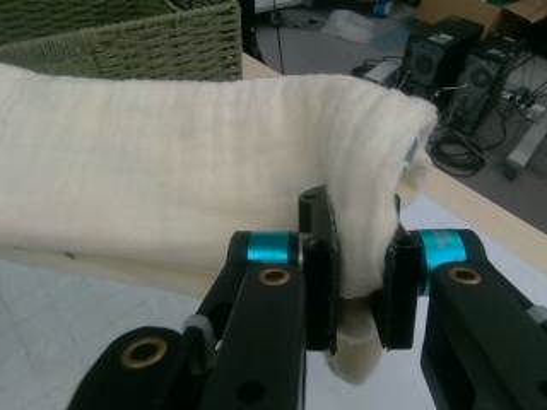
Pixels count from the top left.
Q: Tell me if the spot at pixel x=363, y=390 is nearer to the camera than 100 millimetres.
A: no
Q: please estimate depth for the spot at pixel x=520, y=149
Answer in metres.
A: 1.416 metres
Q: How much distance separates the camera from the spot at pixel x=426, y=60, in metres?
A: 1.445 metres
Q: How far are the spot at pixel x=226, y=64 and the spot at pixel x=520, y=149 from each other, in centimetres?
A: 145.4 centimetres
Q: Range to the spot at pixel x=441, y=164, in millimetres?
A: 1446 millimetres
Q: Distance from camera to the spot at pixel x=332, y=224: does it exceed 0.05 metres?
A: yes
